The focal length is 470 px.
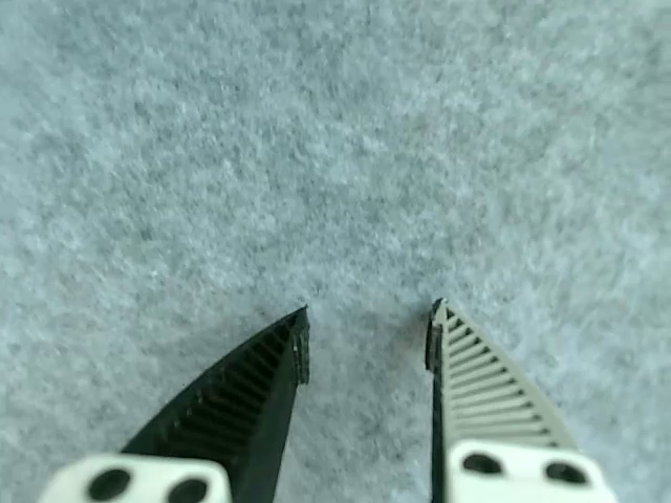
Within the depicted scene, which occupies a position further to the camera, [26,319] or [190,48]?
[26,319]

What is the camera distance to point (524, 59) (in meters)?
0.108

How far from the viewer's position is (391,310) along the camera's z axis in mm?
125

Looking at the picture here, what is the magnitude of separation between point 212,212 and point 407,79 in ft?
0.190

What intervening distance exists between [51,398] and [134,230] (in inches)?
2.35

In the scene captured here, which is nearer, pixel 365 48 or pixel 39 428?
pixel 365 48

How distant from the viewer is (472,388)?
0.092 meters

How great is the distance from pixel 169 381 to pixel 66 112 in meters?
0.076

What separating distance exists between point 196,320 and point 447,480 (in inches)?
3.20

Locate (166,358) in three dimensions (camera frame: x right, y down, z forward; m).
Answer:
(-0.047, 0.030, 0.133)

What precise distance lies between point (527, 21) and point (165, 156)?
91 millimetres

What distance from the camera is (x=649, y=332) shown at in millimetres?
121

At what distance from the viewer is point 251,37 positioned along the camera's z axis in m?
0.111

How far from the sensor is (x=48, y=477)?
146 millimetres

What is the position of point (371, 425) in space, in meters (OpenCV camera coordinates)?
(0.011, 0.049, 0.134)

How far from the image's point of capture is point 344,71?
11.1cm

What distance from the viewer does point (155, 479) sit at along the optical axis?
0.071 m

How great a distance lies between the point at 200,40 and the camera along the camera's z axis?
0.112 metres

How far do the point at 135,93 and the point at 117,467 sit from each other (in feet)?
0.278

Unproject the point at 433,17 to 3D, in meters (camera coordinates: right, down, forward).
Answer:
(0.022, -0.052, 0.107)

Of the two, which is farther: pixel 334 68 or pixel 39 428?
pixel 39 428
